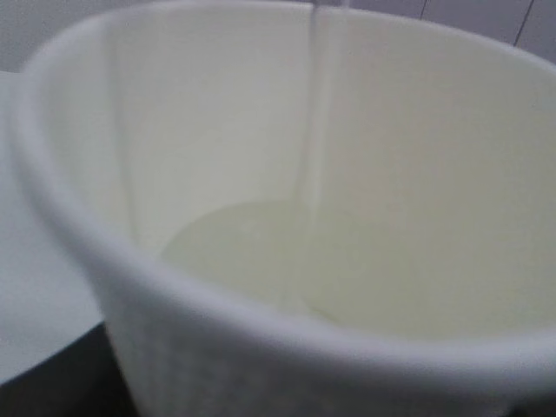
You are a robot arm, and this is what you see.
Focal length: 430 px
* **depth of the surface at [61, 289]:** 23.9 cm.
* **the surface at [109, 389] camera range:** 8.6 cm.
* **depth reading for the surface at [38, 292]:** 23.6 cm.
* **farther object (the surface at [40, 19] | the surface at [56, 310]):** The surface at [40, 19].
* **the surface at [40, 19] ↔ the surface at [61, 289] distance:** 46.0 cm.
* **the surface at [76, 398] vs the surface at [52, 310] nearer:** The surface at [76, 398].
